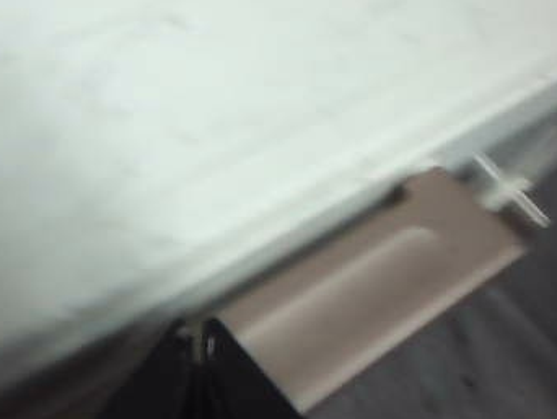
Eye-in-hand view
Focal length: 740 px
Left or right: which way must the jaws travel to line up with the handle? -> right
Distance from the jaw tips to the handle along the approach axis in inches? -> around 0.4 inches
